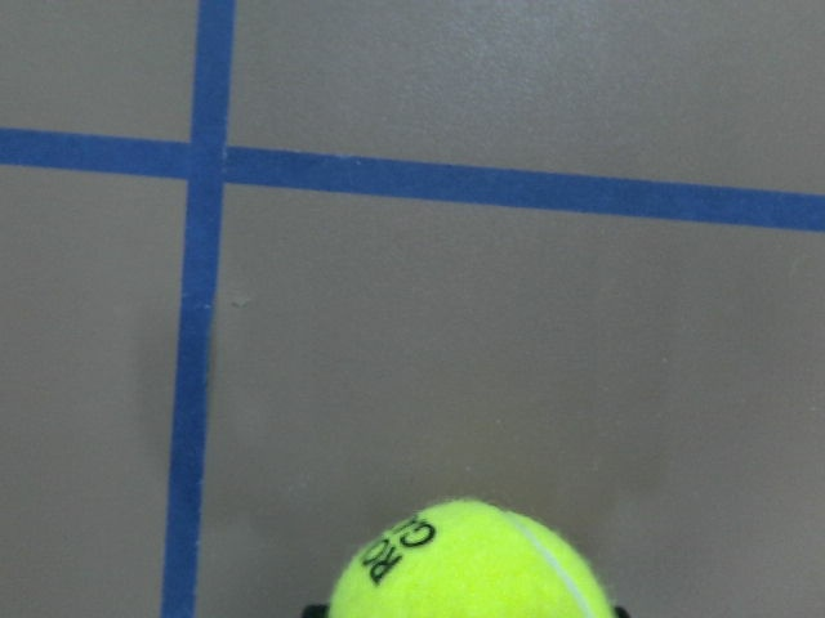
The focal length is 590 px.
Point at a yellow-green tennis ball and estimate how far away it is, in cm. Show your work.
Location: (465, 559)
Opposite edges: (352, 558), (583, 558)
Apparent size = 583 - 352 = 231 px
Actual size ~ 5.1 cm
Distance from the camera = focal length * actual size / apparent size = 590 * 5.1 / 231 = 13.0 cm
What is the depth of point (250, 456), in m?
0.172
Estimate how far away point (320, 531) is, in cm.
17.3
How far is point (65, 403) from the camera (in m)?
0.171
